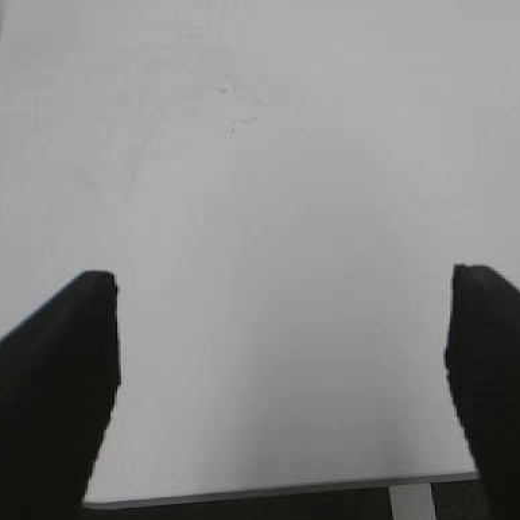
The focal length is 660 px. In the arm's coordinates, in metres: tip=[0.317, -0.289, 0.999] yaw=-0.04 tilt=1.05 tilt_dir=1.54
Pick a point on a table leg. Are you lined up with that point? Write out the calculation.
Table leg: pixel (411, 505)
Going straight down, the gripper lands: below the picture
Error right in the picture ≈ 0.065 m
Error up in the picture ≈ 0.011 m
Picture right, in the arm's axes = (cos(yaw), sin(yaw)) = (cos(-0.04), sin(-0.04)) = (0.999, -0.040)
Picture up, in the arm's axes = (-sin(yaw), cos(yaw)) = (0.040, 0.999)
Move = error right × picture right + error up × picture up = 0.065 × (0.999, -0.040) + 0.011 × (0.040, 0.999) = (0.065, 0.008) m
New position = tip + move = (0.317, -0.289) + (0.065, 0.008) = (0.382, -0.281) m
Distance to move = √(0.065² + 0.008²) = 0.065 m
Lined up (within 0.02 m)? 0.065 ≥ 0.02, so no
